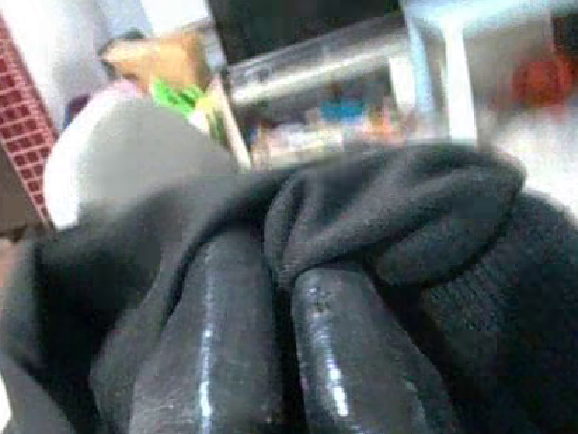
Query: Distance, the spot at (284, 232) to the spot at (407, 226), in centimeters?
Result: 1.8 centimeters.
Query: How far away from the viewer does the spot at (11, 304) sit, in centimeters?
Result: 10.0 centimeters.
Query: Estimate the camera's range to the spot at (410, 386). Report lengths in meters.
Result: 0.063 meters.
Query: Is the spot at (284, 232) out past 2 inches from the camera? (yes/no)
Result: Yes.
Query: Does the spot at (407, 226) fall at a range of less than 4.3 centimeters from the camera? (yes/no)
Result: No.
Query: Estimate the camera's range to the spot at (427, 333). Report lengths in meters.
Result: 0.085 meters.
